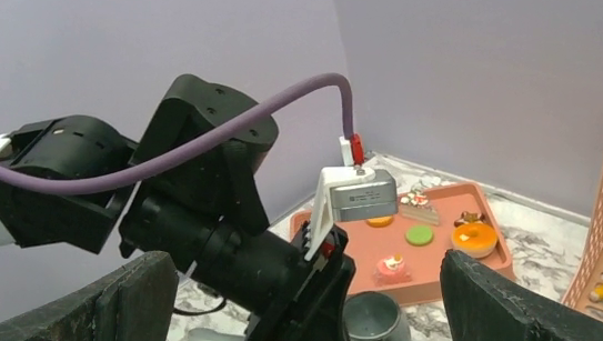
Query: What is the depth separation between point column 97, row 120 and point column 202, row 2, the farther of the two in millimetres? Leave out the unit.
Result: 470
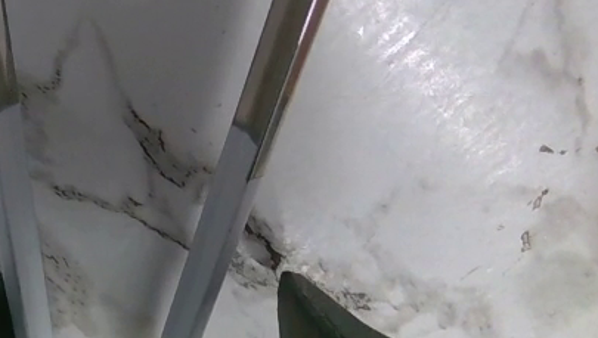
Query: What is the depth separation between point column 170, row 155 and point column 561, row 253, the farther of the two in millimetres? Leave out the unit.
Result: 42
